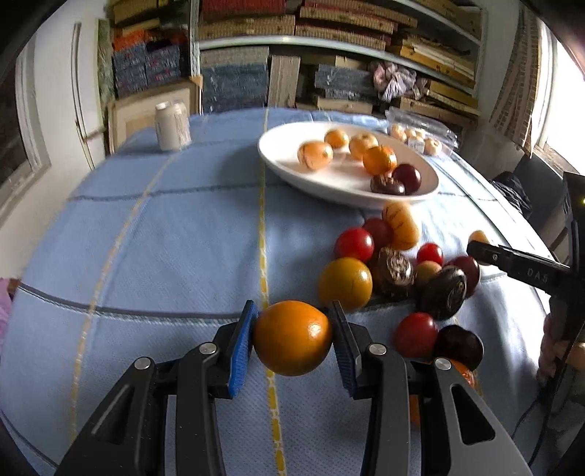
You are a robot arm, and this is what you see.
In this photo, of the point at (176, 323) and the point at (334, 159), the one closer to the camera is the point at (176, 323).
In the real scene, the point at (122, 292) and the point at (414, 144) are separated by 556 mm, point to point.
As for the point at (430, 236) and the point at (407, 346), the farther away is the point at (430, 236).
